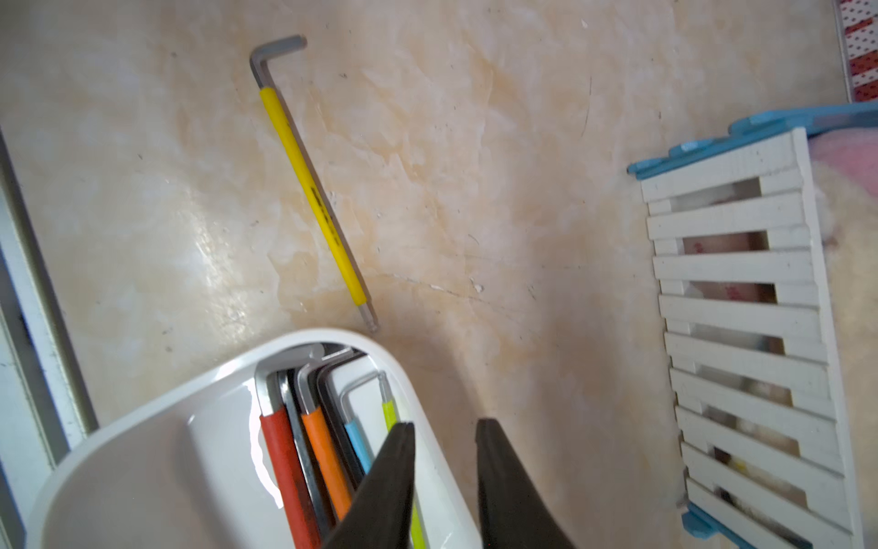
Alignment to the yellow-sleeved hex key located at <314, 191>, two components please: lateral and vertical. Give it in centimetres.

left 8.4 and up 4.2

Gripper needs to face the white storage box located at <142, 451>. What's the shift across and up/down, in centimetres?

left 16.6 and down 7.1

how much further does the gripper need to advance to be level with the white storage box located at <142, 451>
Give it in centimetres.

4.6

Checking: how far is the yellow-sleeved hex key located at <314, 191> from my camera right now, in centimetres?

20.1

